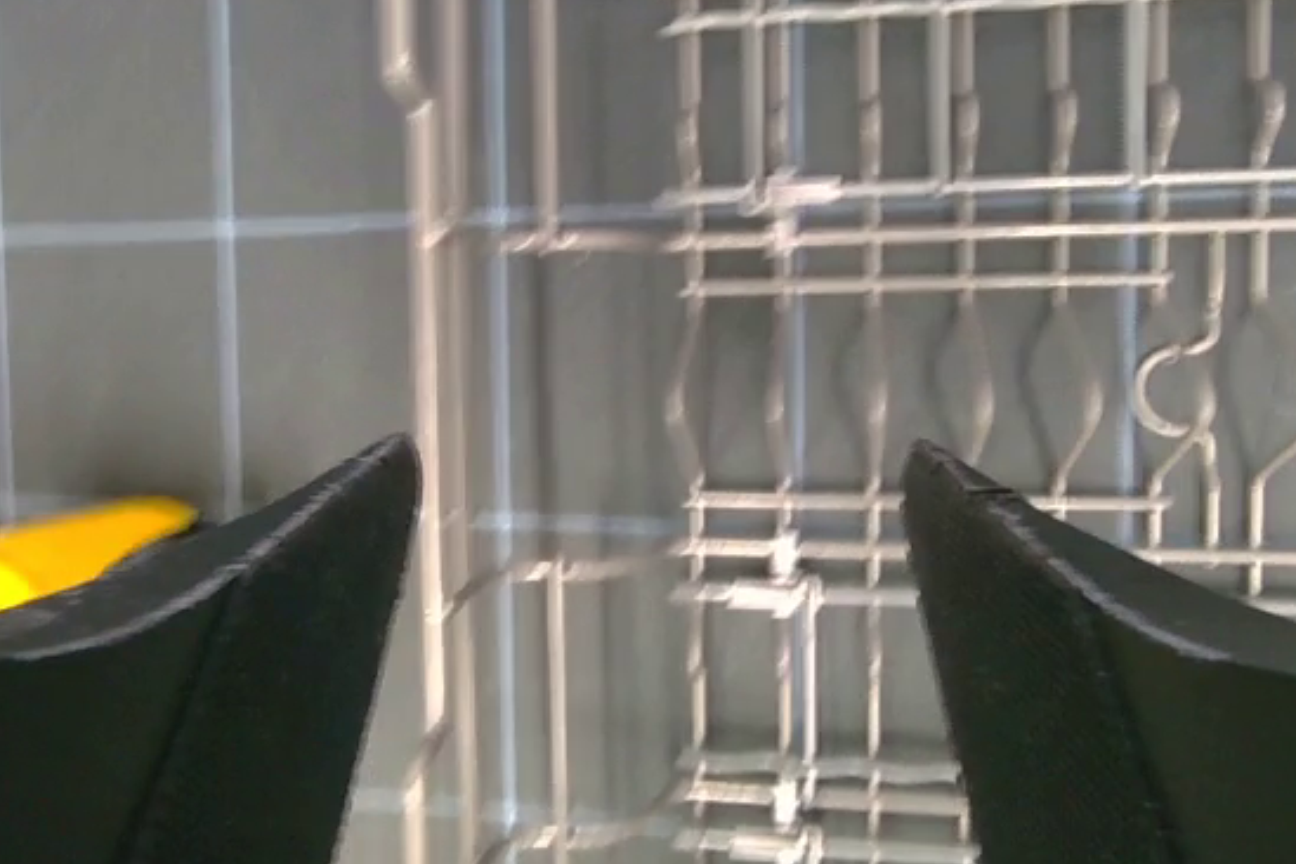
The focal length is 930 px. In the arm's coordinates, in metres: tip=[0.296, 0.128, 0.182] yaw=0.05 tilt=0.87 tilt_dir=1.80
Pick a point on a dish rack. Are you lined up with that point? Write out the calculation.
Dish rack: at (867, 114)
Spot straight below the gripper: (766, 389)
Error right in the picture ≈ 0.032 m
Error up in the picture ≈ 0.088 m
Picture right, in the arm's axes = (cos(yaw), sin(yaw)) = (cos(0.05), sin(0.05)) = (0.999, 0.050)
Picture up, in the arm's axes = (-sin(yaw), cos(yaw)) = (-0.050, 0.999)
Move = error right · picture right + error up · picture up = 0.032 · (0.999, 0.050) + 0.088 · (-0.050, 0.999) = (0.028, 0.090) m
Goal = tip + move = (0.296, 0.128) + (0.028, 0.090) = (0.324, 0.218) m
Distance to move = √(0.028² + 0.090²) = 0.094 m
Lined up (within 0.02 m)? 0.094 ≥ 0.02, so no
